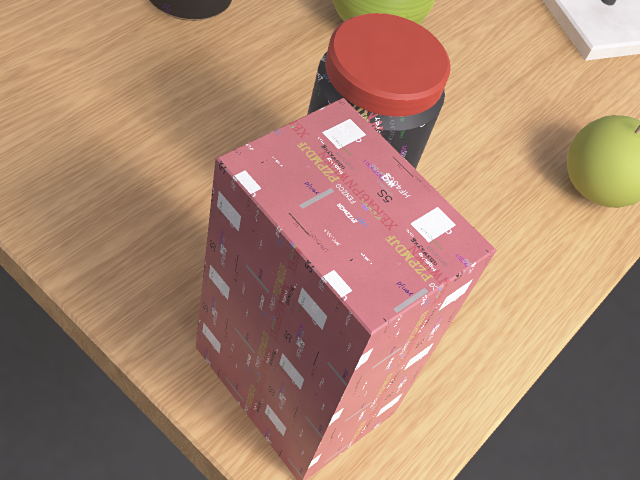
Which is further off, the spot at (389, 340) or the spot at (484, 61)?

The spot at (484, 61).

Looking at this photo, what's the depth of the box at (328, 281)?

28.7 cm.

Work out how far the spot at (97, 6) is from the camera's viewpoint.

58.3 cm.

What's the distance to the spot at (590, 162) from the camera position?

52.2 cm.

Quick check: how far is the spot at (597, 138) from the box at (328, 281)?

30.6 cm.

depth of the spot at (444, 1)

65.9 cm.

